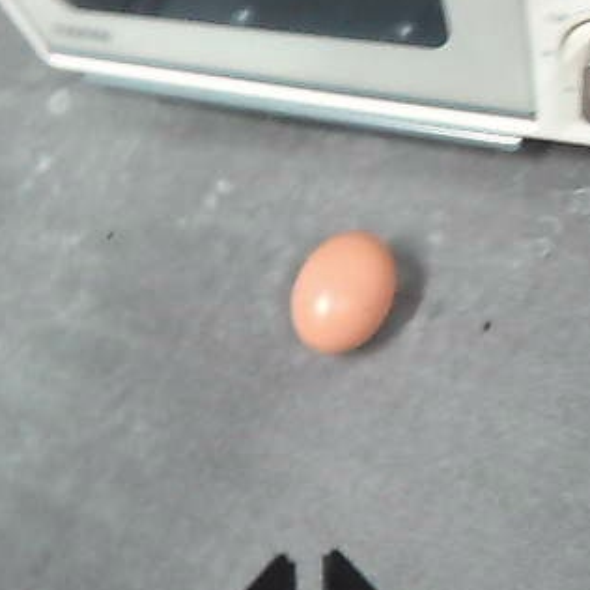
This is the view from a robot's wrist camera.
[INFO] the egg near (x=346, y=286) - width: 5 cm
